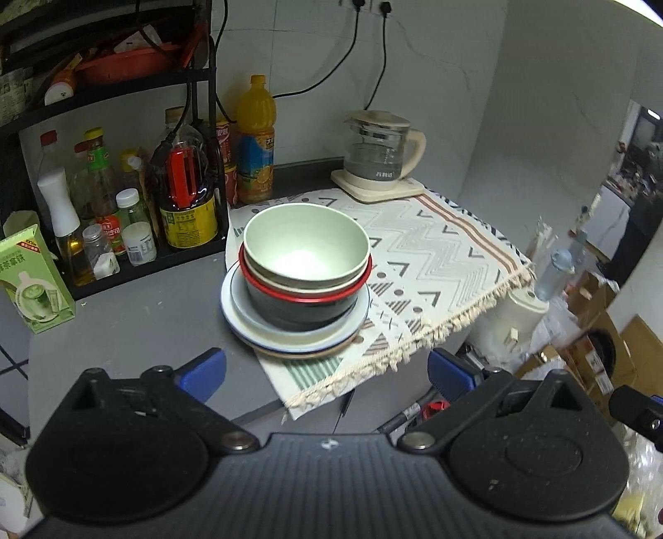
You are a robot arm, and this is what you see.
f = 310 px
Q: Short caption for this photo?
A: Stacked dishes on a kitchen counter
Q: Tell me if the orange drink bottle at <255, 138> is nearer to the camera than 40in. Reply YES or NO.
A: YES.
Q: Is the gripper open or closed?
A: The gripper is open.
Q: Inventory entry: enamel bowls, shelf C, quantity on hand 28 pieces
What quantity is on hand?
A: 28 pieces
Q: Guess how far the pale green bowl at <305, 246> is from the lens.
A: About 16.1in.
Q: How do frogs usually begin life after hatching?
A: They usually begin life as tadpoles living in water.
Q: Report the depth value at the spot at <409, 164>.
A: About 29.8in.
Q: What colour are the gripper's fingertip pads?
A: Blue
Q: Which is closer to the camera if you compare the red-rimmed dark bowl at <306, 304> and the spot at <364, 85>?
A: The red-rimmed dark bowl at <306, 304>.
